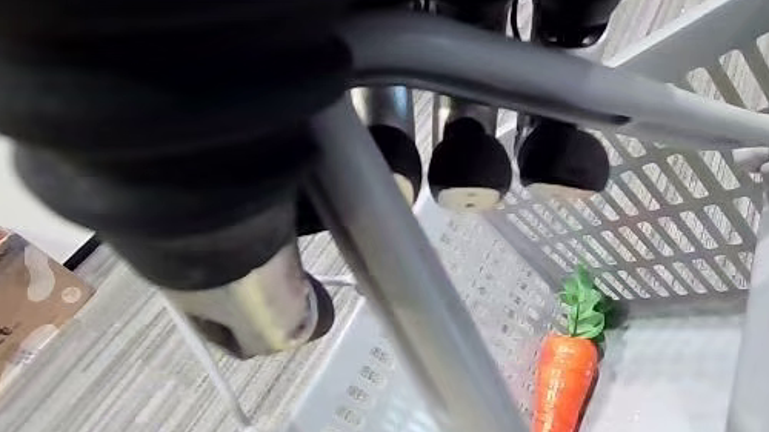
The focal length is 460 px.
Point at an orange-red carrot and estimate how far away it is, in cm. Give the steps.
Pixel: (569, 358)
Opposite edges: (534, 401), (580, 413)
Apparent span = √((580 - 534)² + (413 - 401)²) = 48 px
True span ≈ 3.3 cm
Distance = focal length × true span / apparent span = 460 × 3.3 / 48 = 31.6 cm
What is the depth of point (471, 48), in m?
0.070
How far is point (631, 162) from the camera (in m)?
0.267
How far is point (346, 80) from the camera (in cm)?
6.0
